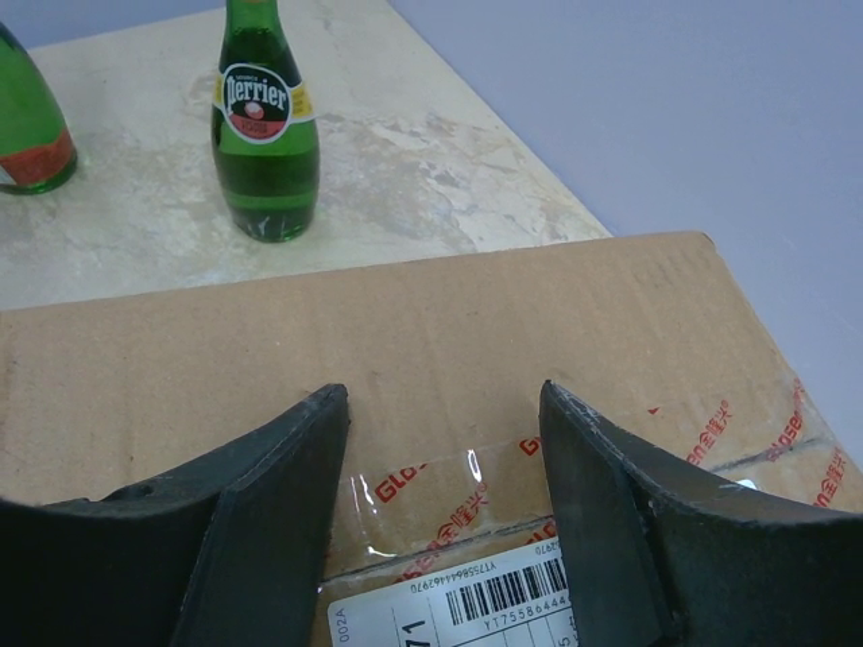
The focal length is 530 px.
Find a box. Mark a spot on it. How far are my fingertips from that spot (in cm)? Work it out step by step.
Where the fingertips would meet: pixel (437, 395), depth ≈ 14.9 cm
Box: pixel (127, 387), depth ≈ 13.8 cm
Forward = object depth − fingertip depth = 13.8 − 14.9 = -1.1 cm
Right of the fingertips ≈ -8.1 cm
Down from the fingertips ≈ -0.3 cm
Distance = √(forward² + right² + down²) = √((-1.1)² + (-8.1)² + (-0.3)²) = 8.2 cm
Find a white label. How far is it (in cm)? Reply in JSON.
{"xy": [507, 599], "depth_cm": 12.9}
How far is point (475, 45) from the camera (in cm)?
49.1
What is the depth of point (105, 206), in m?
0.376
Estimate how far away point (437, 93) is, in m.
0.498
